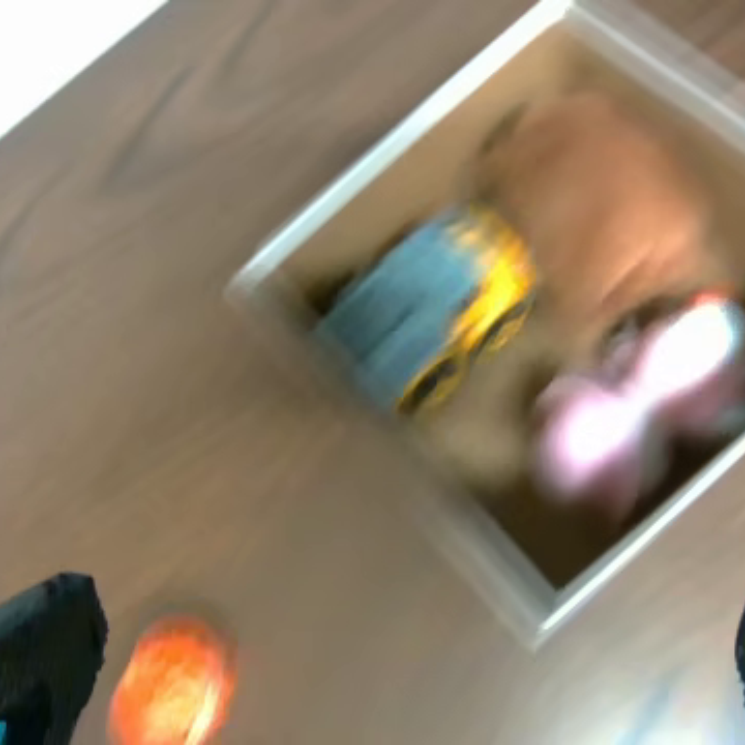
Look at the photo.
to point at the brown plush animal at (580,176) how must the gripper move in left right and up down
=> 0.073 metres right, then 0.022 metres up.
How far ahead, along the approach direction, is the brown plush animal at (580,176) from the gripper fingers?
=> 0.221 metres.
